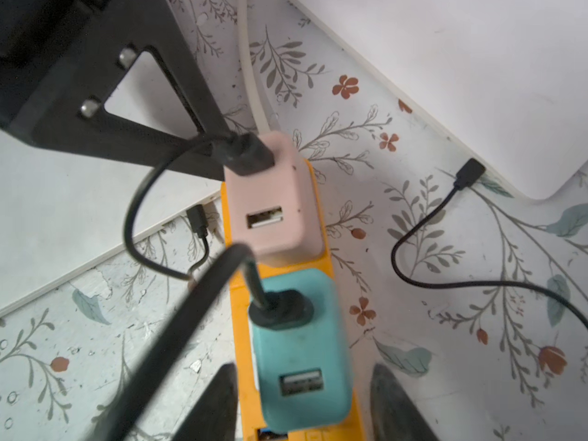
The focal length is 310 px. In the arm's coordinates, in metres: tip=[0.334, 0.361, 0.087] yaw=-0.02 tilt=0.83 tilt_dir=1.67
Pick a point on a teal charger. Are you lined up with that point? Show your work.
Teal charger: pixel (296, 353)
Spot straight below the gripper: (305, 385)
Error right in the picture ≈ -0.001 m
Error up in the picture ≈ 0.009 m
Picture right, in the arm's axes = (cos(yaw), sin(yaw)) = (cos(-0.02), sin(-0.02)) = (1.000, -0.020)
Picture up, in the arm's axes = (-sin(yaw), cos(yaw)) = (0.020, 1.000)
Move = error right * picture right + error up * picture up = -0.001 * (1.000, -0.020) + 0.009 * (0.020, 1.000) = (-0.001, 0.009) m
Goal = tip + move = (0.334, 0.361) + (-0.001, 0.009) = (0.333, 0.370) m
Length of the move = sqrt((-0.001)^2 + 0.009^2) = 0.009 m
Lined up (within 0.02 m)? 0.009 < 0.02, so yes
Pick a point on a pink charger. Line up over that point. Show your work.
Pink charger: pixel (272, 204)
Spot straight below the gripper: (305, 385)
Error right in the picture ≈ -0.009 m
Error up in the picture ≈ 0.052 m
Picture right, in the arm's axes = (cos(yaw), sin(yaw)) = (cos(-0.02), sin(-0.02)) = (1.000, -0.020)
Picture up, in the arm's axes = (-sin(yaw), cos(yaw)) = (0.020, 1.000)
Move = error right * picture right + error up * picture up = -0.009 * (1.000, -0.020) + 0.052 * (0.020, 1.000) = (-0.008, 0.052) m
Goal = tip + move = (0.334, 0.361) + (-0.008, 0.052) = (0.326, 0.413) m
Length of the move = sqrt((-0.008)^2 + 0.052^2) = 0.053 m
Lined up already (within 0.02 m)? 0.053 >= 0.02, so no
